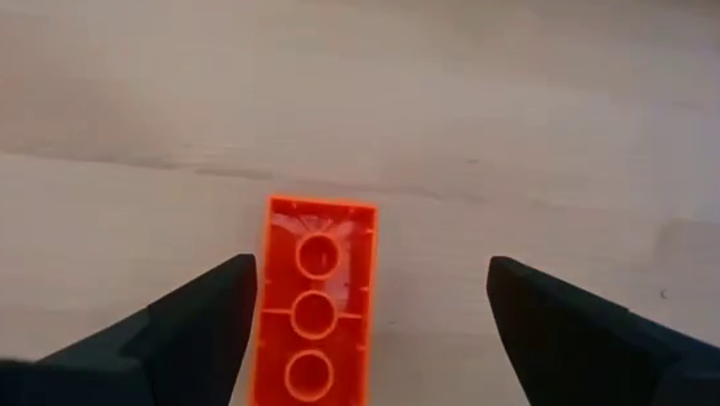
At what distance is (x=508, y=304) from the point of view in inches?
3.88

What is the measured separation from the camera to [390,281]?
139mm

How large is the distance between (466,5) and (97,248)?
0.156 meters

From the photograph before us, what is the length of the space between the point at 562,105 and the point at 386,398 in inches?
4.87

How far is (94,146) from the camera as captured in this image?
0.423 feet

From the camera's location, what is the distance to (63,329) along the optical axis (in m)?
0.118

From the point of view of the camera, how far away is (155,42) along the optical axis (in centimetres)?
13.9

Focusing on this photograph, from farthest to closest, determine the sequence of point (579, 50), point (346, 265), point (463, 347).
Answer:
point (579, 50) → point (463, 347) → point (346, 265)

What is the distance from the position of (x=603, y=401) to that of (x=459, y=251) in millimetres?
77

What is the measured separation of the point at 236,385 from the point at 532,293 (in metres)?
0.089

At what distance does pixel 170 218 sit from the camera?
12.9cm

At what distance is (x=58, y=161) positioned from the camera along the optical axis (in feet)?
0.412

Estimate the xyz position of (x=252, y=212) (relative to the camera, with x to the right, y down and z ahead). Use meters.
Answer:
(-0.035, 0.003, 0.134)

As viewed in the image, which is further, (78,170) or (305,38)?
(305,38)

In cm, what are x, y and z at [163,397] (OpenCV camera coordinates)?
(-2.9, 2.9, 6.0)

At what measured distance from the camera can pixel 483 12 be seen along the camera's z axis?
0.540 ft

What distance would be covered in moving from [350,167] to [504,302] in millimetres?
67

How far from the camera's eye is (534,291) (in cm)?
8.8

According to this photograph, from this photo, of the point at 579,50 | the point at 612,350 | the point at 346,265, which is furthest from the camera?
the point at 579,50

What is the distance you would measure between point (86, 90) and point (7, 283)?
0.209 feet

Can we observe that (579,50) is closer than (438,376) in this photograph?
No

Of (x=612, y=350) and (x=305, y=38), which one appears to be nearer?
(x=612, y=350)

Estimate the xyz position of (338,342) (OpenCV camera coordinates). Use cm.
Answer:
(-0.6, 3.8, 11.4)
